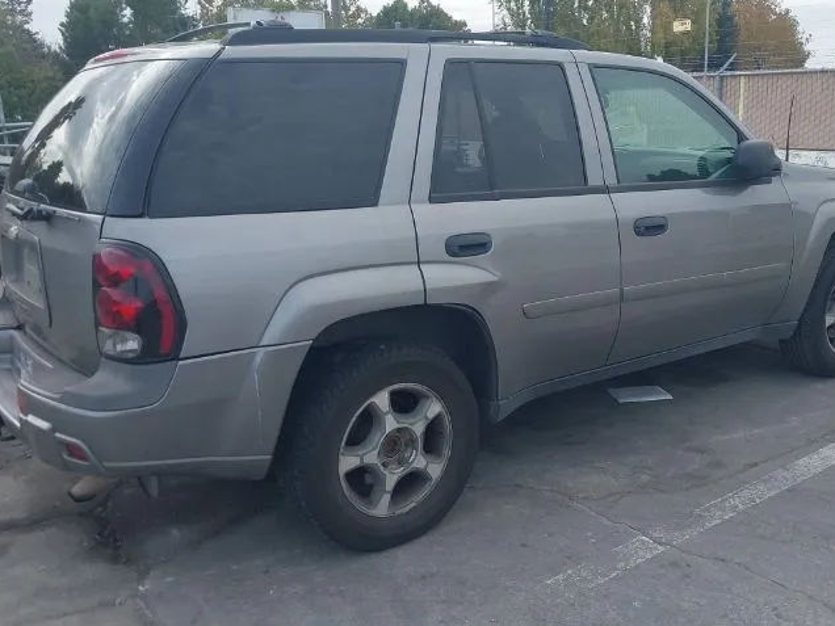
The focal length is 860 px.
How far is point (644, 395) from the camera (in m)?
4.969
